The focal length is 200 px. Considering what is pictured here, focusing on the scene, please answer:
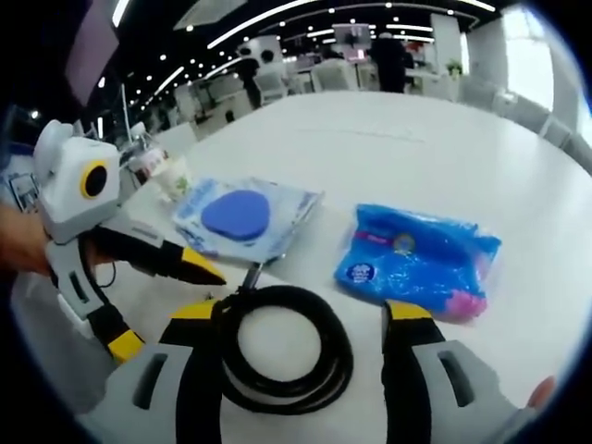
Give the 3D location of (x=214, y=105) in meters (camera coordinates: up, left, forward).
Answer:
(2.802, 2.139, 3.976)

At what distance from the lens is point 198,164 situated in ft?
1.503

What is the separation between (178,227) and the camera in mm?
256

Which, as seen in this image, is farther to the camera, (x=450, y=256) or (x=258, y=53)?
(x=258, y=53)

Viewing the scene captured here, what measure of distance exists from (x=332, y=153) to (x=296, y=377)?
32.2 cm

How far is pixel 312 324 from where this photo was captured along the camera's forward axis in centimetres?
13.5

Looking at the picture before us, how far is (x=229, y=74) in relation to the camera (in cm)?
355.6

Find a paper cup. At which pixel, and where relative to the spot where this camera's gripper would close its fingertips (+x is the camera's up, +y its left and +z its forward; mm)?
[171, 176], offset (123, 217, 134)

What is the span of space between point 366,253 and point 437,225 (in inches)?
2.49

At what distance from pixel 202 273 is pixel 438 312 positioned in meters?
0.196

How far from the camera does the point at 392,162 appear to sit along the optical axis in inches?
10.73

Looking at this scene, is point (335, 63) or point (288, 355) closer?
point (288, 355)

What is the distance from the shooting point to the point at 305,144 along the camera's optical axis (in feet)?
1.238

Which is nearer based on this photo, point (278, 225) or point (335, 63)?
point (278, 225)

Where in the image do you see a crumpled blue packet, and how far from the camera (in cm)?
(416,259), 13.4 cm

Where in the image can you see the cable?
[339, 353]

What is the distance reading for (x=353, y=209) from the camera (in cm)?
21.6

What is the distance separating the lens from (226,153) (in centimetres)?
45.8

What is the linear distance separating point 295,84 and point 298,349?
11.890 ft

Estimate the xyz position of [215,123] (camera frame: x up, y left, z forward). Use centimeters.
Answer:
(234.6, 207.6, 413.4)
